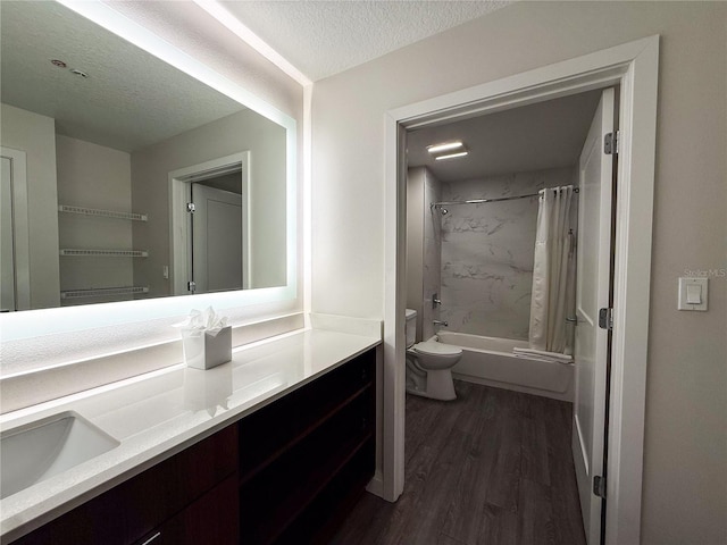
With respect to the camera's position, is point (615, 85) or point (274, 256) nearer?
point (615, 85)

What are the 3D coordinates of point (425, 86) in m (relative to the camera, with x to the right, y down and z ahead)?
(0.31, -0.94, 1.47)

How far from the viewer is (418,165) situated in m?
3.20

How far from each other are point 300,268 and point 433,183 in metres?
2.32

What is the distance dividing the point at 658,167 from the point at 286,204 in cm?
170

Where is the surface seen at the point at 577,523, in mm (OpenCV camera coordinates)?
(1059, 1245, 1433)

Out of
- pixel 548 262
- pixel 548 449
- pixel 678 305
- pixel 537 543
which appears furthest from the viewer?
pixel 548 262

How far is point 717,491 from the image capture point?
98 cm

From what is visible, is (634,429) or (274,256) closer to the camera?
(634,429)

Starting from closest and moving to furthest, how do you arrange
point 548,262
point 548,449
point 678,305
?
point 678,305 < point 548,449 < point 548,262

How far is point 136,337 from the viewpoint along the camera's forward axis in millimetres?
1133

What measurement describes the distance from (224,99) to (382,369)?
163cm

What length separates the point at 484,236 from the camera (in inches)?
142

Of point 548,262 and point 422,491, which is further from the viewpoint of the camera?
point 548,262

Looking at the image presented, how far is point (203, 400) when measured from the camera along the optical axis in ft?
2.91

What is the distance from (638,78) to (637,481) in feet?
4.80

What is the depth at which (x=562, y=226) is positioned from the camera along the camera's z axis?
286 cm

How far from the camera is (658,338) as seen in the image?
41.1 inches

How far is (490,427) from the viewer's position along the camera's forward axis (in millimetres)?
2264

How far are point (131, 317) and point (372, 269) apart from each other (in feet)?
3.61

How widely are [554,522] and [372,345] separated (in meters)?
1.26

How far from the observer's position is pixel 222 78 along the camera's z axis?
1.40 m

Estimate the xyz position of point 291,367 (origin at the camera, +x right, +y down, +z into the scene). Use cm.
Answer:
(-29, 38, 116)
